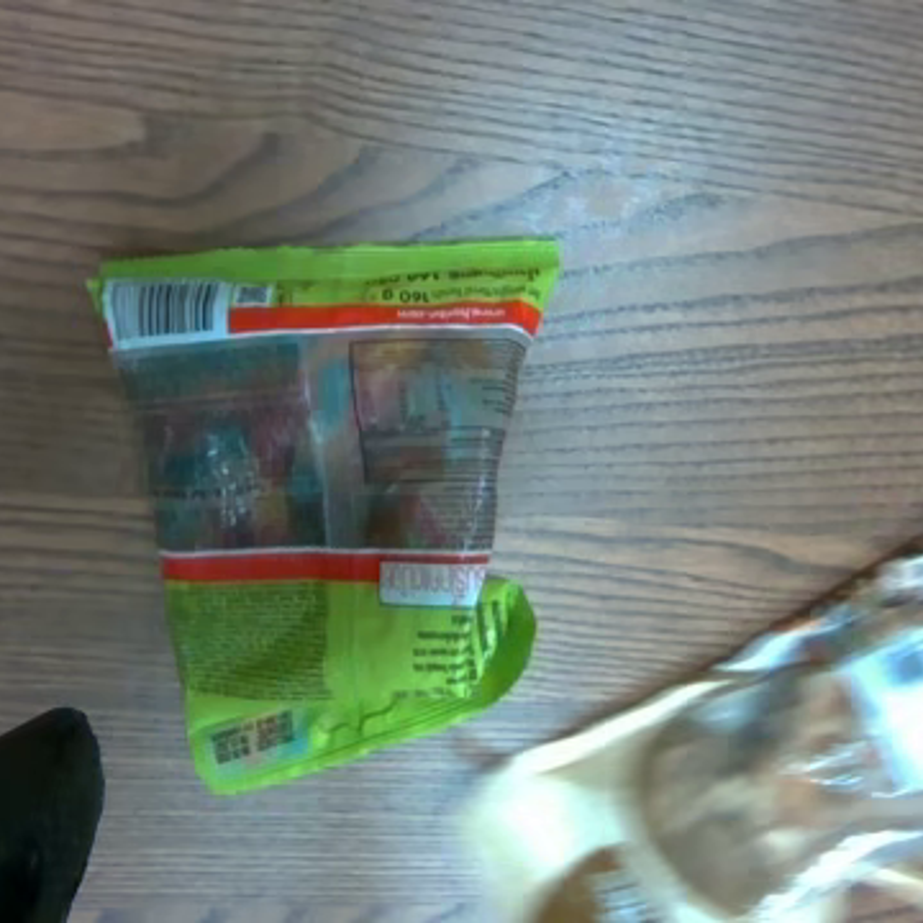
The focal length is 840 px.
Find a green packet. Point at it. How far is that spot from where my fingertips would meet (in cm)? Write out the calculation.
Where the fingertips would meet: pixel (516, 758), depth: about 9.5 cm
Green packet: pixel (321, 362), depth: about 24.5 cm
Ahead = object depth - fingertip depth = 24.5 - 9.5 = 15.0 cm
Right of the fingertips: about -5.9 cm
Down from the fingertips: about -6.3 cm
Distance = sqrt(ahead^2 + right^2 + down^2) = sqrt(15.0^2 + (-5.9)^2 + (-6.3)^2) = 17.3 cm
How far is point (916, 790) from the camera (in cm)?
35.9
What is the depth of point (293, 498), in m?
0.252
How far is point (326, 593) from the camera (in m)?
0.251
